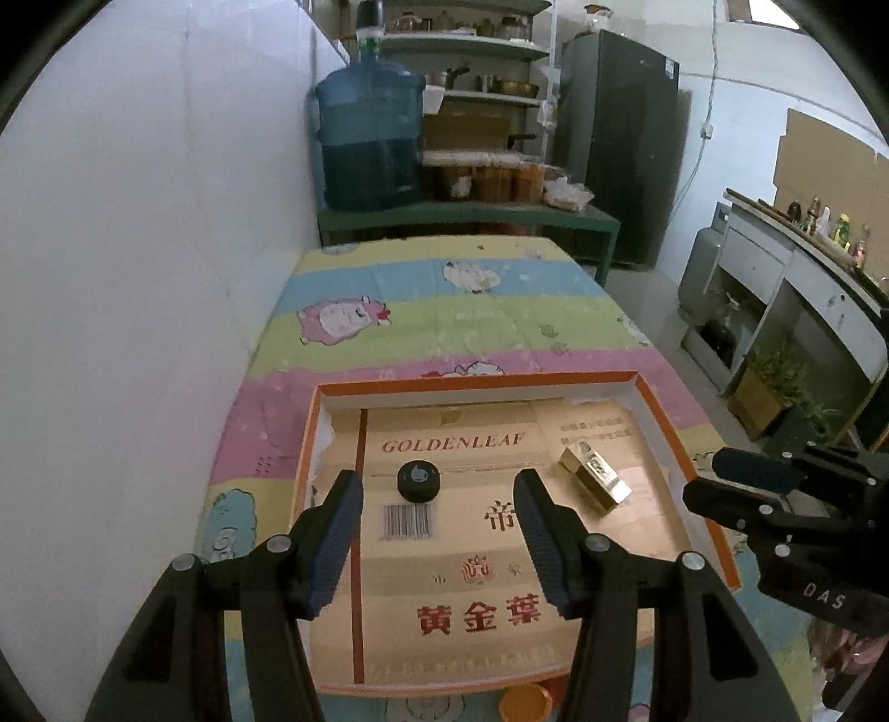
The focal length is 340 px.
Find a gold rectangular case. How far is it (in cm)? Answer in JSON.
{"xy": [595, 481], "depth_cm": 22.4}
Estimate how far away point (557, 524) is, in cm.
8.6
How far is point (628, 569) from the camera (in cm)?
6.3
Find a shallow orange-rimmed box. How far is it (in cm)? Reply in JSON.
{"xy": [651, 403], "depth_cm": 27.4}
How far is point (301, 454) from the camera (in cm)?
22.3
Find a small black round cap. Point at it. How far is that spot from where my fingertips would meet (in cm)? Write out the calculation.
Where the fingertips would meet: at (439, 476), depth ≈ 13.1 cm
Small black round cap: at (418, 481), depth ≈ 22.6 cm
Ahead = object depth − fingertip depth = 22.6 − 13.1 = 9.5 cm
Right of the fingertips ≈ -1.4 cm
Down from the fingertips ≈ 2.9 cm
Total distance = √(ahead² + right² + down²) = √(9.5² + (-1.4)² + 2.9²) = 10.0 cm
